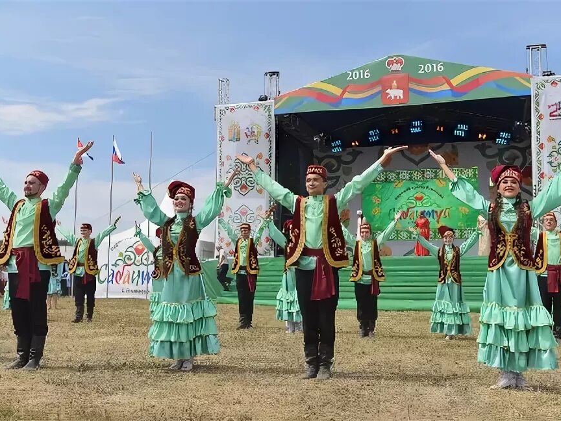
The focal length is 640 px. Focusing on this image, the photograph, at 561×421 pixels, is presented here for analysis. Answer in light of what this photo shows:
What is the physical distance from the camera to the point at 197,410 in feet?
13.9

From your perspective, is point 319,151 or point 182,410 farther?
point 319,151

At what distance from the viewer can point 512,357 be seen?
16.2 feet

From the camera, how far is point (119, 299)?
65.1 ft

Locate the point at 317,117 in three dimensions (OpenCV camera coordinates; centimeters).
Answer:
(116, -287, 1990)

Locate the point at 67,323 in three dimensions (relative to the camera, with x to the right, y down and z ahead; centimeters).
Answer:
(-364, 194, 1100)

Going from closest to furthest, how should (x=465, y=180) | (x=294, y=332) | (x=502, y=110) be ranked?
1. (x=465, y=180)
2. (x=294, y=332)
3. (x=502, y=110)

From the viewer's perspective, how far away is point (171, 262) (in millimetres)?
5946

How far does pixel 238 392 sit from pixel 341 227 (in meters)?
1.76

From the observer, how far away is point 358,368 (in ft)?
20.2

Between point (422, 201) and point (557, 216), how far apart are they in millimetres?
6217

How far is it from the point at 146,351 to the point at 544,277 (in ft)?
16.7

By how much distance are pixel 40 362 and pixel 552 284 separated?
6265 millimetres

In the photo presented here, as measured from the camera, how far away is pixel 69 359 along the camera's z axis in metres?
6.74

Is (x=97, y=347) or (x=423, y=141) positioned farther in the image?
(x=423, y=141)

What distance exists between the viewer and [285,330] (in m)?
10.4

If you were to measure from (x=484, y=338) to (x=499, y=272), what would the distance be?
1.78 ft

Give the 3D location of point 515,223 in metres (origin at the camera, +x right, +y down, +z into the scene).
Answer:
(1.84, 0.10, 5.01)

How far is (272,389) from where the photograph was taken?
4996mm

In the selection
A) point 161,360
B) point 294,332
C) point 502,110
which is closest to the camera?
point 161,360

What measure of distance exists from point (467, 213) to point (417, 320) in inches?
381

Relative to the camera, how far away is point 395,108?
1863 centimetres

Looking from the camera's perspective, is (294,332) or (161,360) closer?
(161,360)
